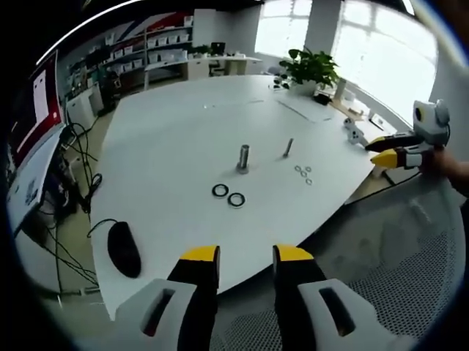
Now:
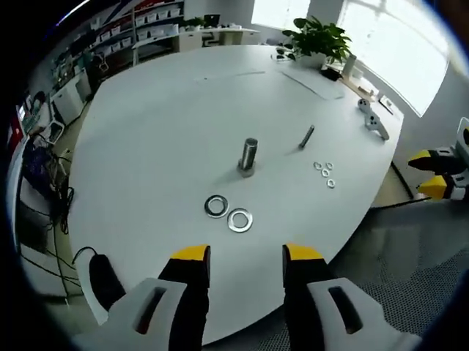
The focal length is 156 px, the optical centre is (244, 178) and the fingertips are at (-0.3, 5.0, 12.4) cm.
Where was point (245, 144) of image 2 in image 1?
[241, 148]
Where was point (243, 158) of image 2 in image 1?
[240, 160]
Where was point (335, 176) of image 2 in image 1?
[313, 176]
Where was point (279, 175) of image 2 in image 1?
[267, 174]
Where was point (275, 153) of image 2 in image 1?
[265, 159]
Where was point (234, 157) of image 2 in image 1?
[234, 161]
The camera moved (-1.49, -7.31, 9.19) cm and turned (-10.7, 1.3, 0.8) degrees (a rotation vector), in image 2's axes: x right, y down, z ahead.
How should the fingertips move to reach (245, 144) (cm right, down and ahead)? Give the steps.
Match in image 1: (241, 148)
Lens distortion: small
Corrected for the turn = (241, 148) rotated by (10.7, -1.3, -0.8) degrees = (237, 116)
Disparity in y = 116 - 144 = -28 px
Pixels from centre = 116 - 178 = -62 px
Depth = (focal length * move down - pixels from centre * move ahead) / disparity = (156 * (-7.31) - (-62) * 9.19) / (-28) = (-1140.36 - (-569.78)) / (-28) = -570.58 / (-28) = 20.4 cm
Right of the camera ≈ 0.2 cm
Down from the camera ≈ -4.6 cm
From the fingertips = (right, down, depth) - fingertips = (0.2, -4.6, 20.4) - (-0.3, 5.0, 12.4) = (0.5, -9.6, 8.0) cm
Would closing now pinch that exact spot? no
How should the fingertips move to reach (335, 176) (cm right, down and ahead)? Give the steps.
Match in image 1: (313, 176)
Lens distortion: large, but it has little effect on this depth
Corrected for the turn = (313, 176) rotated by (10.7, -1.3, -0.8) degrees = (310, 146)
Disparity in y = 146 - 176 = -30 px
Pixels from centre = 146 - 178 = -32 px
Depth = (focal length * move down - pixels from centre * move ahead) / disparity = (156 * (-7.31) - (-32) * 9.19) / (-30) = (-1140.36 - (-294.08)) / (-30) = -846.28 / (-30) = 28.2 cm
Right of the camera ≈ 18.8 cm
Down from the camera ≈ -0.4 cm
From the fingertips = (right, down, depth) - fingertips = (18.8, -0.4, 28.2) - (-0.3, 5.0, 12.4) = (19.1, -5.4, 15.8) cm
Would closing now pinch that exact spot? no
